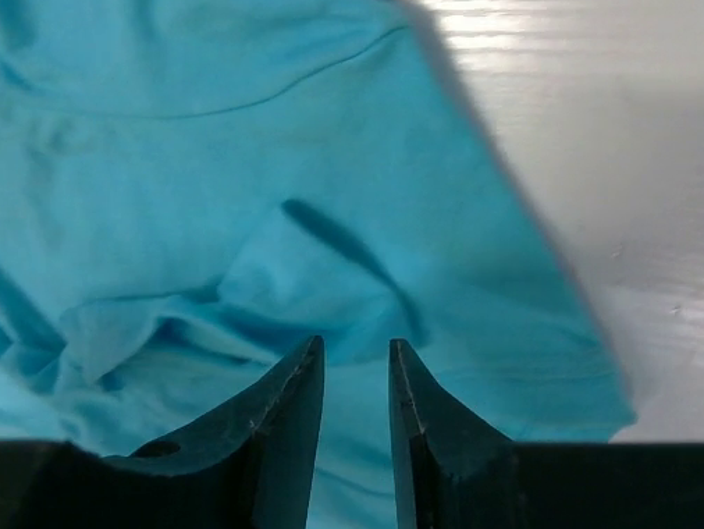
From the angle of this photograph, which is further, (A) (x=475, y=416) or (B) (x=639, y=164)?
(B) (x=639, y=164)

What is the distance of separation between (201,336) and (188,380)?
37 mm

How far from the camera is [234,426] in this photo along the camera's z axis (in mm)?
85

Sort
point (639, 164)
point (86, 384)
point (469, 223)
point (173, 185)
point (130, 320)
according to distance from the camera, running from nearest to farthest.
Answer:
1. point (639, 164)
2. point (469, 223)
3. point (173, 185)
4. point (130, 320)
5. point (86, 384)

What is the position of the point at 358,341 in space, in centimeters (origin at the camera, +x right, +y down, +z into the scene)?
(0.2, 2.6, 18.7)

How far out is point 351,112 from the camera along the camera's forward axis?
16.2 cm

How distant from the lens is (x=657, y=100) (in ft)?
0.416

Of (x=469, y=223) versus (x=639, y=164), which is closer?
(x=639, y=164)

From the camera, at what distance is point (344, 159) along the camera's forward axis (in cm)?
16.9

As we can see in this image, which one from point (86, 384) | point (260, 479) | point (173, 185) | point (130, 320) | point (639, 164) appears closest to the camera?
point (260, 479)

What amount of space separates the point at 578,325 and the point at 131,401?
0.211 metres

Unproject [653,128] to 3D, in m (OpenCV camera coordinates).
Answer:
(0.073, -0.033, 0.130)

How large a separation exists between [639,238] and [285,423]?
104mm

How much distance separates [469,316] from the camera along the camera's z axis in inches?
6.77

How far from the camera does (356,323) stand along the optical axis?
0.615 feet

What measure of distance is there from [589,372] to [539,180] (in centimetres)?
6.1

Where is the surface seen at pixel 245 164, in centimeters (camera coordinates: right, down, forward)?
(-3.6, -3.3, 18.7)

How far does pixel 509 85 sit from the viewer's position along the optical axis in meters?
0.141

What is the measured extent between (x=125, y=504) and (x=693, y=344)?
0.497ft

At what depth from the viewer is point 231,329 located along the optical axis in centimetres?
19.8

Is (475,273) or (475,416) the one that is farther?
(475,273)

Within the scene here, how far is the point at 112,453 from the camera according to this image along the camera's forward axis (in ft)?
0.950

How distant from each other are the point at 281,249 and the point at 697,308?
126 mm
